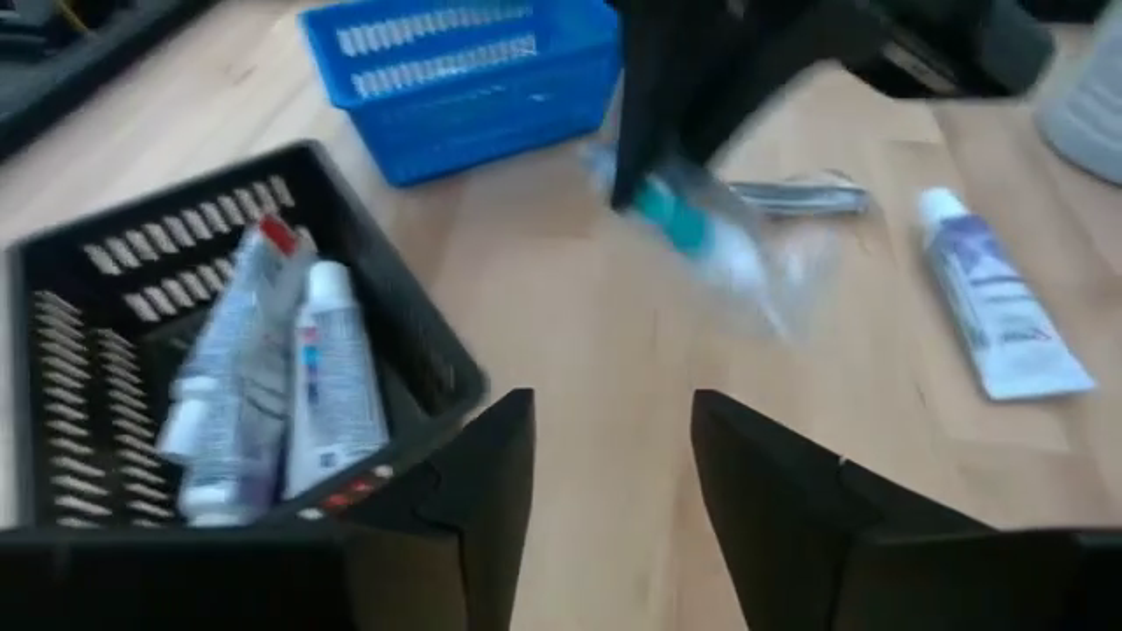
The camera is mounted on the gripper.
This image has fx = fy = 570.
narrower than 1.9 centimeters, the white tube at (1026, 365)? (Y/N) N
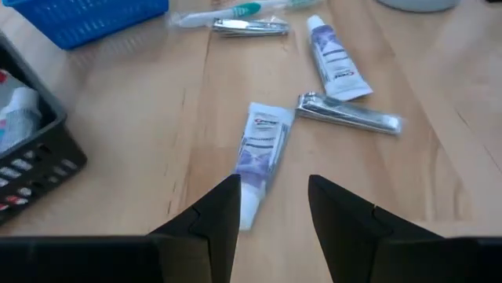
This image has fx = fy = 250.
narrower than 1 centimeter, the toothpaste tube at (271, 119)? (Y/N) N
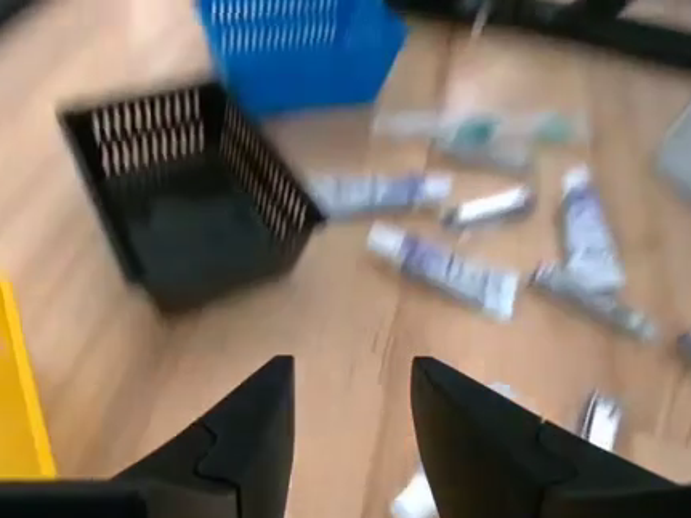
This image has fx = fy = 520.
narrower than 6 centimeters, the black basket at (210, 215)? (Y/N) N
